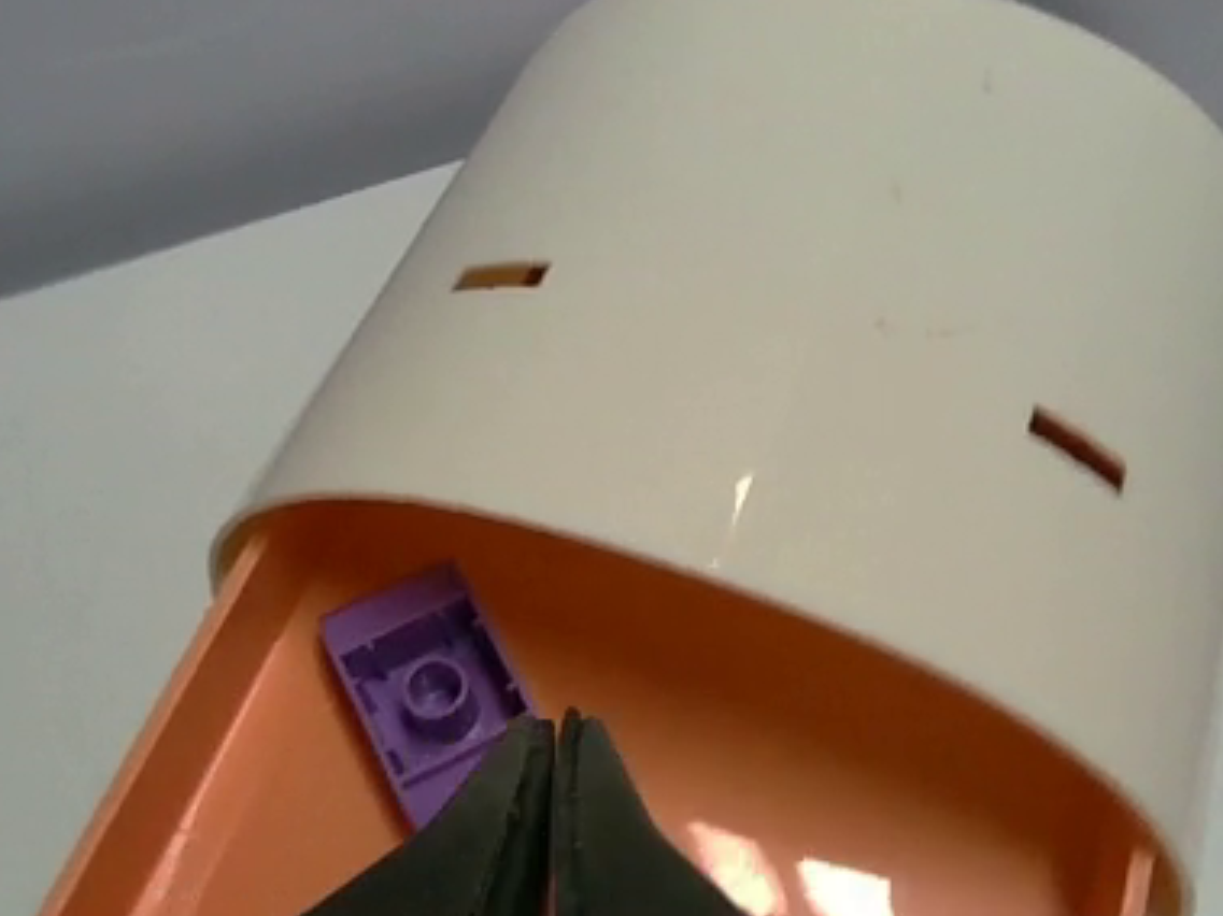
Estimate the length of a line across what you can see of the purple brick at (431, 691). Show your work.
Actual size: about 3.1 cm
Edge pixels: (367, 724), (502, 656)
Size in the image = sqrt((502 - 367)^2 + (724 - 656)^2) = 151 px
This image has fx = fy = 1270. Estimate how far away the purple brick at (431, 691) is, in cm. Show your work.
Distance = focal length * actual size / size in the image = 1270 * 3.1 / 151 = 26.1 cm
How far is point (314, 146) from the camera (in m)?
0.607
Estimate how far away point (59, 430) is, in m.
0.527
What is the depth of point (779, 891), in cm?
25.5
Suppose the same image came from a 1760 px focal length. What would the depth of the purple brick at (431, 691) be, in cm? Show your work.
Distance = focal length * actual size / size in the image = 1760 * 3.1 / 151 = 36.1 cm
